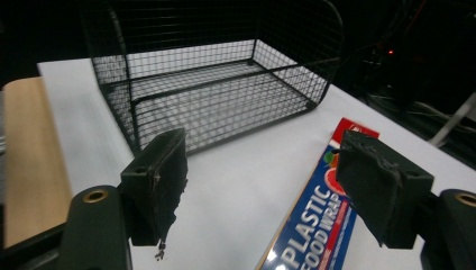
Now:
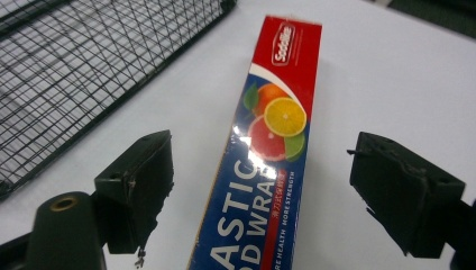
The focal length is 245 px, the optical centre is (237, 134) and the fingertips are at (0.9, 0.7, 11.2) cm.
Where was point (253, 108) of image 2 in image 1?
[330, 162]
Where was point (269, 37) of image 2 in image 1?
[344, 129]
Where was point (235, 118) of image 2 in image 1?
[317, 165]
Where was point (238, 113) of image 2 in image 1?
[320, 162]
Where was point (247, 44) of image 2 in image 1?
[320, 132]
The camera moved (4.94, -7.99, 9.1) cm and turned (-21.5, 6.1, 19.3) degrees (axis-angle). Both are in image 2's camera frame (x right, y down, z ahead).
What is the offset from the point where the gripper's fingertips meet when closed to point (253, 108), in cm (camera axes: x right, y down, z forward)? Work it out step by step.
Same point in image 1: (330, 162)
Lens distortion: small
Without the rotation = (330, 162) rotated by (21.5, -6.1, -19.3) degrees = (294, 42)
Disparity in y = 42 - 108 = -66 px
Pixels from centre = 42 - 134 = -92 px
Depth = (focal length * move down - pixels from centre * move ahead) / disparity = (245 * (-7.99) - (-92) * 9.1) / (-66) = (-1957.55 - (-837.2)) / (-66) = -1120.35 / (-66) = 17.0 cm
Right of the camera = (x - centre x) * depth / focal length = (253 - 237) * 17.0 / 245 = 1.1 cm
Down from the camera = (y - centre y) * depth / focal length = (108 - 134) * 17.0 / 245 = -1.8 cm
From the fingertips = (right, down, depth) - fingertips = (1.1, -1.8, 17.0) - (0.9, 0.7, 11.2) = (0.2, -2.5, 5.8) cm
Between the fingers? no
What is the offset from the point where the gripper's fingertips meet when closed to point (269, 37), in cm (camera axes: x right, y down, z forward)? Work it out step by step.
Same point in image 1: (344, 129)
Lens distortion: small
Without the rotation = (344, 129) rotated by (21.5, -6.1, -19.3) degrees = (300, 1)
Disparity in y = 1 - 37 = -36 px
Pixels from centre = 1 - 134 = -133 px
Depth = (focal length * move down - pixels from centre * move ahead) / disparity = (245 * (-7.99) - (-133) * 9.1) / (-36) = (-1957.55 - (-1210.3)) / (-36) = -747.25 / (-36) = 20.8 cm
Right of the camera = (x - centre x) * depth / focal length = (269 - 237) * 20.8 / 245 = 2.7 cm
Down from the camera = (y - centre y) * depth / focal length = (37 - 134) * 20.8 / 245 = -8.2 cm
From the fingertips = (right, down, depth) - fingertips = (2.7, -8.2, 20.8) - (0.9, 0.7, 11.2) = (1.8, -8.9, 9.6) cm
Between the fingers? no
